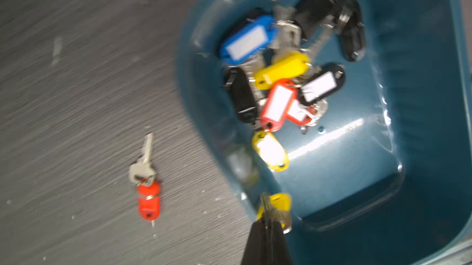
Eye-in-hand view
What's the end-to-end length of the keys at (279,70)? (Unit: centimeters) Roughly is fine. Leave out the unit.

5

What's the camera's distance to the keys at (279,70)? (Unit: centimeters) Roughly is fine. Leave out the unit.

15

